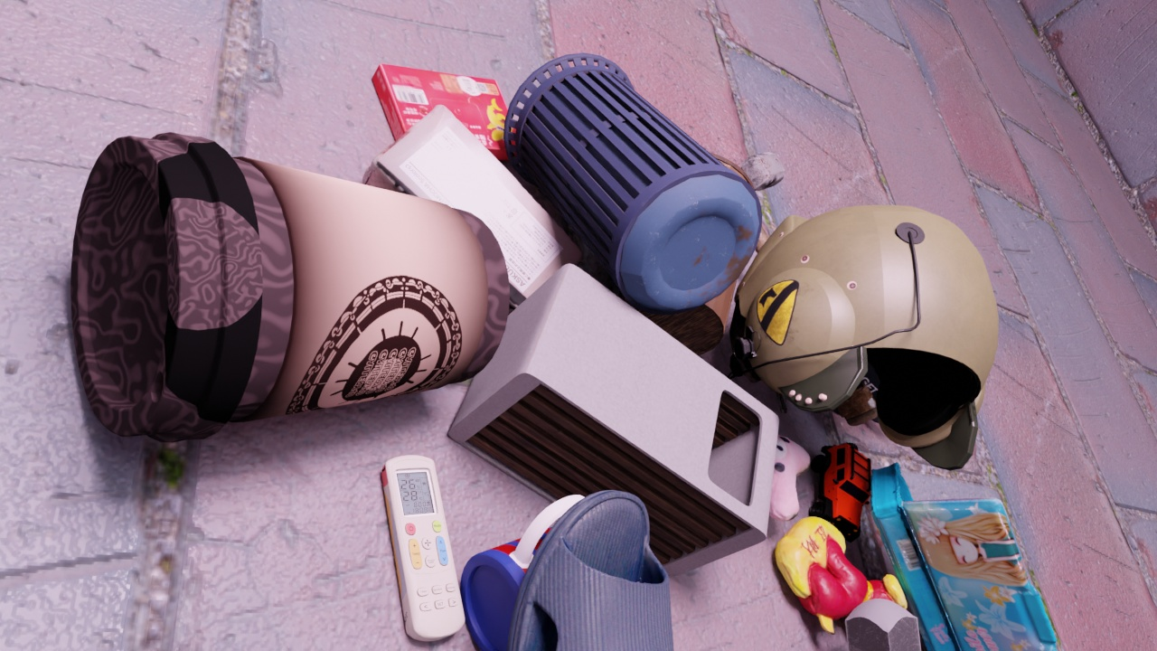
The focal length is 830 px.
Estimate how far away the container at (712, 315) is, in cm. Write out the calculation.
Endpoints: (747, 175), (674, 337)
Real span ~ 17.4 cm
Span in pixels = sqrt((747 - 674)**2 + (337 - 175)**2) = 178 px
Depth = focal length * real span / span in pixels = 830 * 17.4 / 178 = 81.1 cm
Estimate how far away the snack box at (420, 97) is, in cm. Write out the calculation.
Endpoints: (375, 93), (506, 111)
Real span ~ 12.5 cm
Span in pixels = sqrt((506 - 375)**2 + (111 - 93)**2) = 132 px
Depth = focal length * real span / span in pixels = 830 * 12.5 / 132 = 78.6 cm
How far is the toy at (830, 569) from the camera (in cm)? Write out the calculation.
Endpoints: (808, 517), (906, 609)
Real span ~ 12.4 cm
Span in pixels = sqrt((906 - 808)**2 + (609 - 517)**2) = 134 px
Depth = focal length * real span / span in pixels = 830 * 12.4 / 134 = 76.8 cm
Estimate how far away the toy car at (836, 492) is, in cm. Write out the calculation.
Endpoints: (852, 443), (847, 541)
Real span ~ 10.1 cm
Span in pixels = sqrt((852 - 847)**2 + (541 - 443)**2) = 98 px
Depth = focal length * real span / span in pixels = 830 * 10.1 / 98 = 85.5 cm
